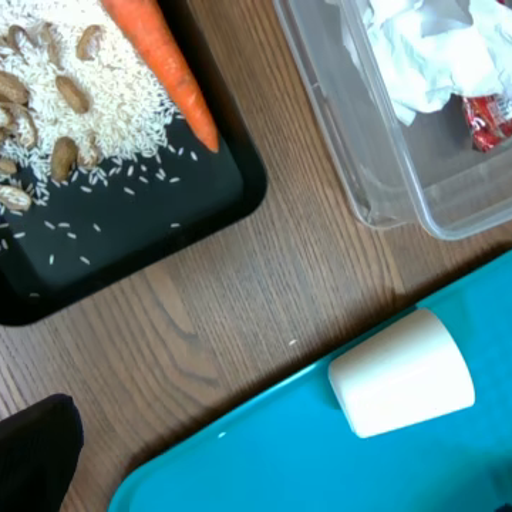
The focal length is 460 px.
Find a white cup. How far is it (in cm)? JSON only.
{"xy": [400, 377], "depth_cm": 31.9}
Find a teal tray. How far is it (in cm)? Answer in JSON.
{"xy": [279, 457], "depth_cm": 36.0}
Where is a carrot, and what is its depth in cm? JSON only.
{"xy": [152, 27], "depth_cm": 27.3}
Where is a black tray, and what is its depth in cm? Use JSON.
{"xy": [155, 221], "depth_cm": 31.7}
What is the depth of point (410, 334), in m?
0.328
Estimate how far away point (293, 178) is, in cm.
34.0
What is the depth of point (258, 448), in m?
0.355
